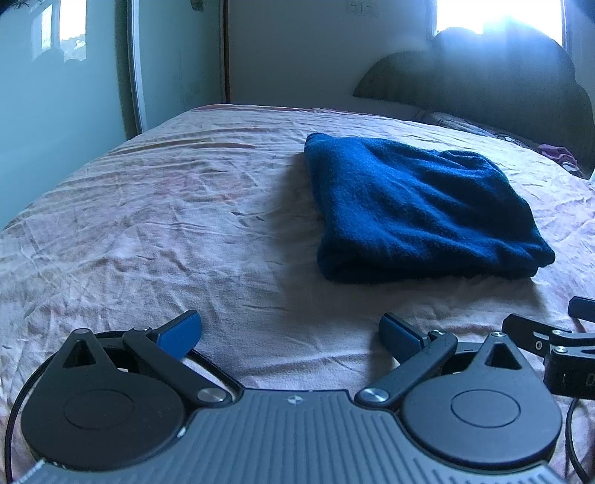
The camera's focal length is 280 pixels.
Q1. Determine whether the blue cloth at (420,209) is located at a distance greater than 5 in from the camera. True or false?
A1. True

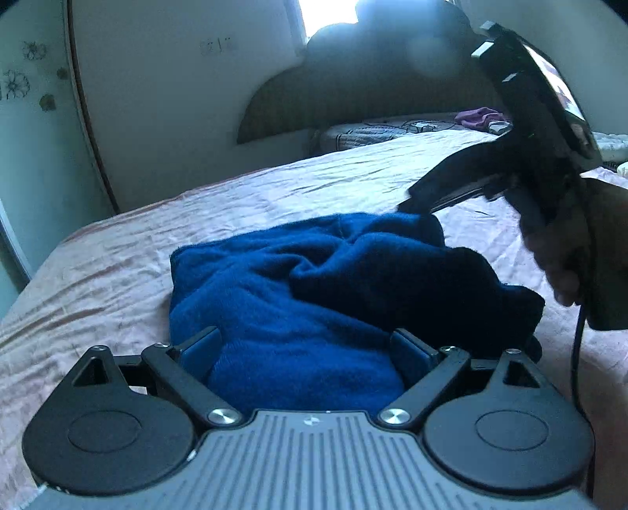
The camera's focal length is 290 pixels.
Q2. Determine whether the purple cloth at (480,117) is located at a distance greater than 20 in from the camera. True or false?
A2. True

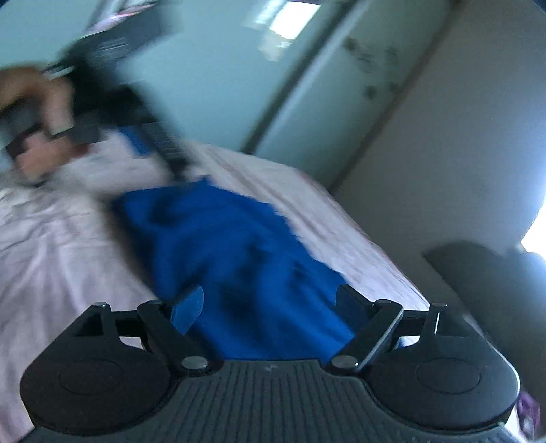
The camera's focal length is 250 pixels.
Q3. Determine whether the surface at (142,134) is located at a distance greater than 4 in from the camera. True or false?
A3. True

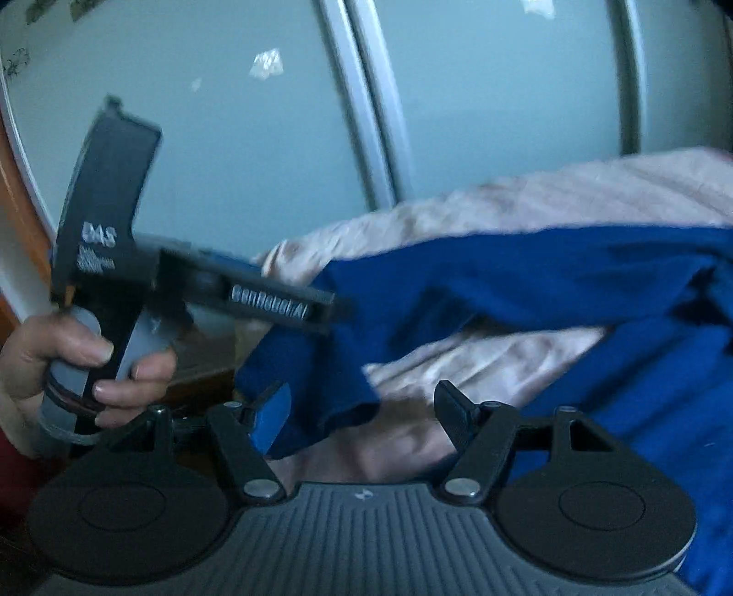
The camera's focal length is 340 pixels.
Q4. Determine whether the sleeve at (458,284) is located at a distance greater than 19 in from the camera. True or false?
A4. False

